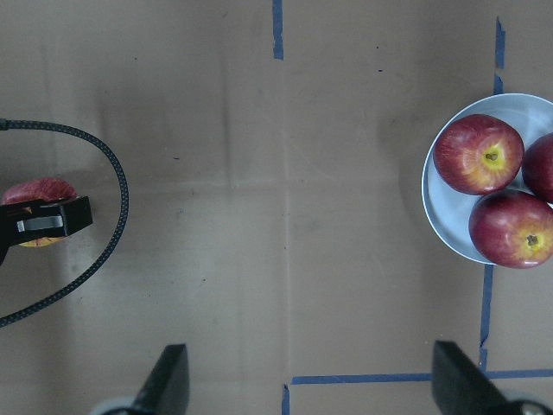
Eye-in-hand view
Operator: Identify whether the end effector should move up or down in the wrist image to point at the apple at x=479, y=151. Tell me briefly.
Robot: Needs to go up.
Operator: lateral/vertical alignment correction for the plate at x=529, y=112
Reply in plain English.
Robot: 10 inches to the right and 5 inches up in the gripper's frame.
Operator: What lateral offset separates the apple at x=479, y=151 from the gripper's fingertips? Tell me briefly.
Robot: Probably 7 inches to the right.
